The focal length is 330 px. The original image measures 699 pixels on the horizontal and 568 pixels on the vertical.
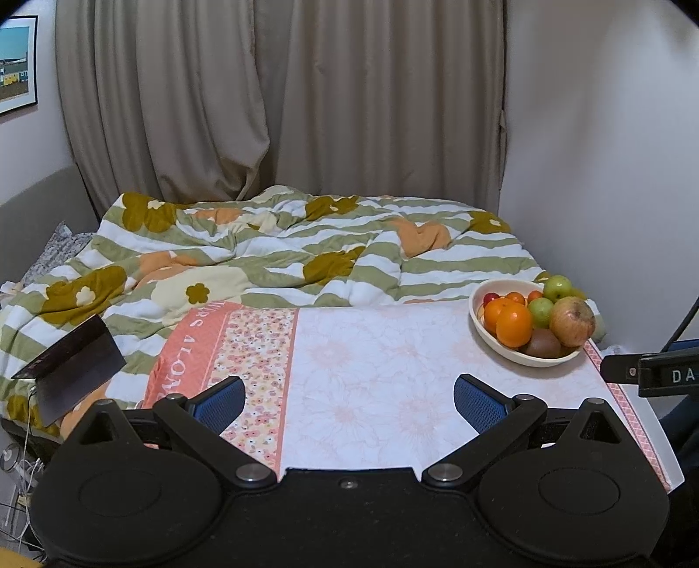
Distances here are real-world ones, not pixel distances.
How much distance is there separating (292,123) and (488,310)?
124.6 centimetres

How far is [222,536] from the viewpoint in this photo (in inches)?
1.65

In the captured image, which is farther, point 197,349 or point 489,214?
point 489,214

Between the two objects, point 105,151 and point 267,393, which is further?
point 105,151

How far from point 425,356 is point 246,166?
3.924 feet

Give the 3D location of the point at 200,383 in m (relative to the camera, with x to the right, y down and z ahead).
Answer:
(-0.195, 0.104, 0.387)

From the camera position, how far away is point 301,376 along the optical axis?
0.403 meters

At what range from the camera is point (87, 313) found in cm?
75.8

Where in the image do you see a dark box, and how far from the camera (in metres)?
[74, 367], 0.621 metres

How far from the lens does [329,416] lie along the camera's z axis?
35.7 centimetres

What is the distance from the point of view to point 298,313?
0.499 metres

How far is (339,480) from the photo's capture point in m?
0.060

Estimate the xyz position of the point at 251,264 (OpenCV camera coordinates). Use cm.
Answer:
(-28.7, -11.8, 92.8)

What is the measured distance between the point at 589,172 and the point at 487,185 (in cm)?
67.8

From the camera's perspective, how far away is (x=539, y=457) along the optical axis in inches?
2.35

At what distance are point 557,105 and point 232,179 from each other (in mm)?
1409

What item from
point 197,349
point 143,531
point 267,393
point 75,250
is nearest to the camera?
point 143,531

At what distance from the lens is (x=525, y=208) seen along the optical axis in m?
1.216
